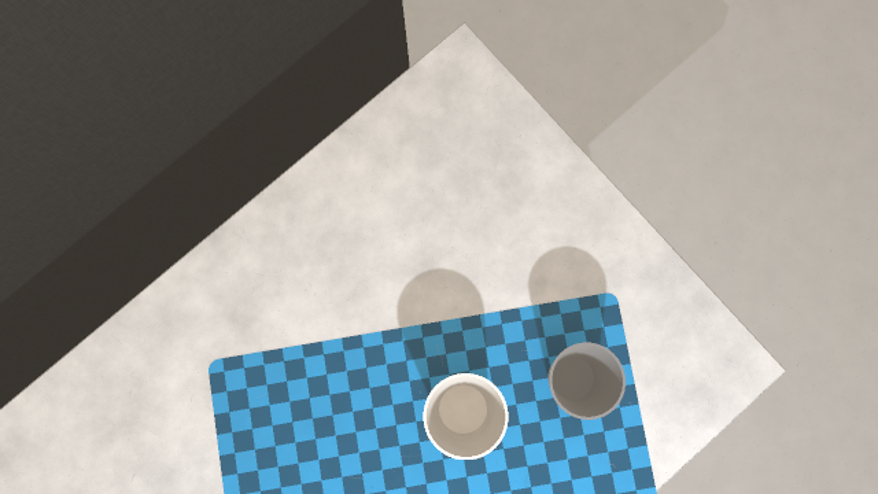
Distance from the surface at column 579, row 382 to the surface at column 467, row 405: 5.4 in
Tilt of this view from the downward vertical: 8 deg
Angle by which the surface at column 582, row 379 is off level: 0 deg
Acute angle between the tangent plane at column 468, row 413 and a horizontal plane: 0 deg
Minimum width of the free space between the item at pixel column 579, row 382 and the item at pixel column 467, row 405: 2.0 in
